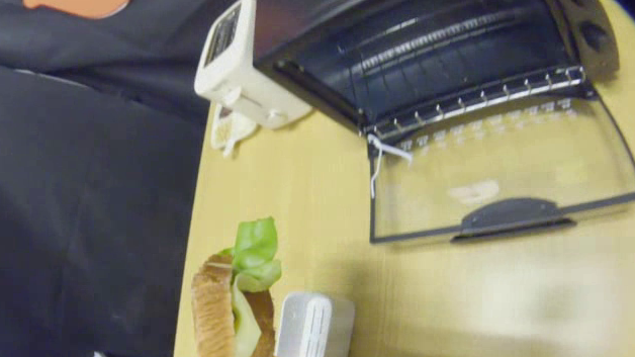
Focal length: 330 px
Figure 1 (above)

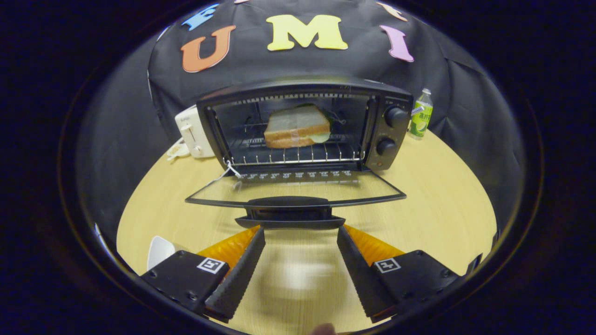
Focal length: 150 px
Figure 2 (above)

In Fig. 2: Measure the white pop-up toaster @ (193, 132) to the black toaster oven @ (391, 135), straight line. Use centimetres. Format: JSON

{"value_cm": 42.2}

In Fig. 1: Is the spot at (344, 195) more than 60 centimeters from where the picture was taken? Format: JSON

{"value": false}

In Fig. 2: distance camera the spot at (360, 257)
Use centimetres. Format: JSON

{"value_cm": 8.3}

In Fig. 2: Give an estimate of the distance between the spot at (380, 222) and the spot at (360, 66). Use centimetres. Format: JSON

{"value_cm": 69.1}

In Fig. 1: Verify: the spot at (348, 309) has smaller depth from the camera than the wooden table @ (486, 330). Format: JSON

{"value": false}

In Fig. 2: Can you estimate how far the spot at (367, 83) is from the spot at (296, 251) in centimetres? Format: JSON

{"value_cm": 29.1}

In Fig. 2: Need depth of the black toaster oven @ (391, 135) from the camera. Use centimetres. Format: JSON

{"value_cm": 20.7}

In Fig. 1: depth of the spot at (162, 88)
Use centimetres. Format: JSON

{"value_cm": 78.2}

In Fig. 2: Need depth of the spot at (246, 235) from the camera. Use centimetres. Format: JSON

{"value_cm": 11.9}

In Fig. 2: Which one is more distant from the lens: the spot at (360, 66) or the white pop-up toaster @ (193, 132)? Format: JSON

{"value": "spot at (360, 66)"}

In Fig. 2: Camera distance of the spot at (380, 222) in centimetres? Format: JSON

{"value_cm": 19.0}

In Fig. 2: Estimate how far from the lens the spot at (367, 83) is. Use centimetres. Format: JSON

{"value_cm": 17.4}

